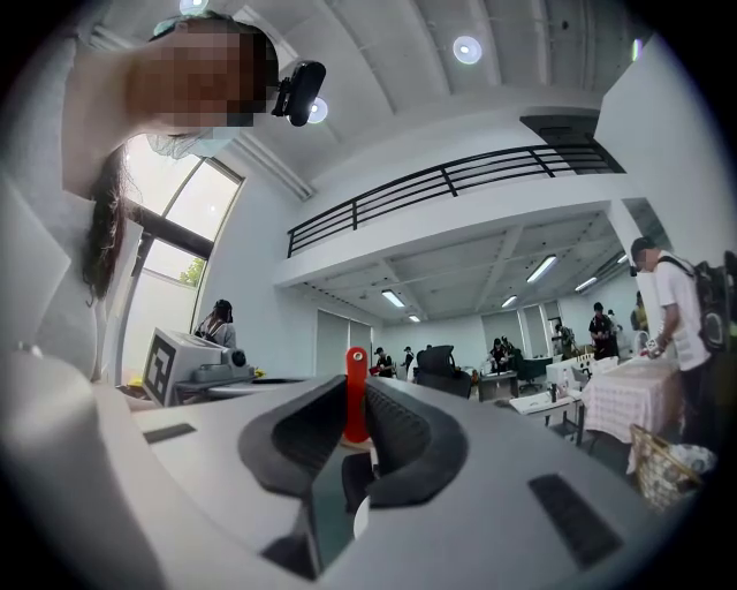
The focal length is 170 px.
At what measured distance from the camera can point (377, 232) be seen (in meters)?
2.191

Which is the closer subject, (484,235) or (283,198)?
(484,235)

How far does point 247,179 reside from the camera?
2.603 m

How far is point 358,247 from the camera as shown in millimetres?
2272

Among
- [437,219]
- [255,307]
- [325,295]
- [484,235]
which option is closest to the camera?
[437,219]

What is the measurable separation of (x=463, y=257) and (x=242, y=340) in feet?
12.562

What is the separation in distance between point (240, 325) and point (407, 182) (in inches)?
135.48

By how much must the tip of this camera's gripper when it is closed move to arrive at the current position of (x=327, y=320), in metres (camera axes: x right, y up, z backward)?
(-0.928, -0.633, -4.103)

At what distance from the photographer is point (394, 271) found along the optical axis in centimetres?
295.4

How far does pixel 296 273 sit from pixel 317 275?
366 mm

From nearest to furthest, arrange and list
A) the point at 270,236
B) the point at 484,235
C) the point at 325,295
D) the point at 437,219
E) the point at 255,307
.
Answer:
the point at 437,219 → the point at 484,235 → the point at 255,307 → the point at 270,236 → the point at 325,295

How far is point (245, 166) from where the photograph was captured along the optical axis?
8.403ft

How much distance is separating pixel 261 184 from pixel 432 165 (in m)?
3.263

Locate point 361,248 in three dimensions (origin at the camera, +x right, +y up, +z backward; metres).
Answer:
(-0.058, 0.595, -2.251)

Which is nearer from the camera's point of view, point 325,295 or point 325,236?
point 325,236

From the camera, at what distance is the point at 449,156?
2274 mm

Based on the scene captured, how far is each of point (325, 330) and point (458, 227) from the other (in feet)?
11.461

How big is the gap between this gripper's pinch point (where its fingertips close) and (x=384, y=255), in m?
2.196

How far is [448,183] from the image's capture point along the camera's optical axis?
2062 mm

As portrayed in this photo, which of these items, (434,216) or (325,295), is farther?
(325,295)

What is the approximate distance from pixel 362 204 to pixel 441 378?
2.759 m

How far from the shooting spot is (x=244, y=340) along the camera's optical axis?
230.2 cm

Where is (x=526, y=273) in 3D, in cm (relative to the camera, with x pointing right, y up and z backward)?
(379.1, 46.0, -319.4)

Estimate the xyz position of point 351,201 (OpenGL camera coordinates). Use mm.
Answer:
(-239, 1628, -2850)

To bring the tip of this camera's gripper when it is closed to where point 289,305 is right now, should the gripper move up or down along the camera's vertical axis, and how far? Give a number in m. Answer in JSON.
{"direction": "down", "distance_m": 0.195}

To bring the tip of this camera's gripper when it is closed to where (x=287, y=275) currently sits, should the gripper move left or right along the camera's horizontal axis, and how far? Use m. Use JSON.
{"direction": "left", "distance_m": 1.344}

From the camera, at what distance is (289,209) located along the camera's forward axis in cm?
352.2
